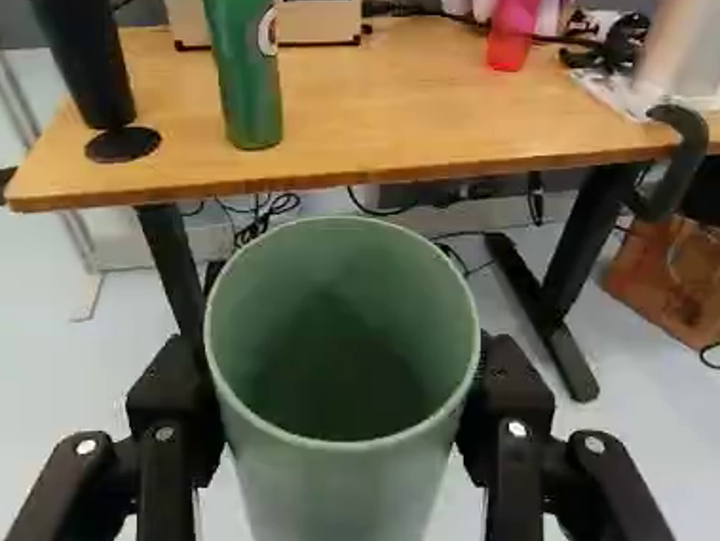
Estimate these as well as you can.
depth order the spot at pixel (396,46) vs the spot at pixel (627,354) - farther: the spot at pixel (627,354)
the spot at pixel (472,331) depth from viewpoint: 12.3 centimeters
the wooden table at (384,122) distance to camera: 62.9 centimeters
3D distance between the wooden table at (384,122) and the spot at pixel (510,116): 18.6 centimeters
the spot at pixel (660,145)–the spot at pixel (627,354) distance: 79.6 centimeters
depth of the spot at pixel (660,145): 60.1 centimeters
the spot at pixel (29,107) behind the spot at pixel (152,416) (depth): 87.2 centimeters
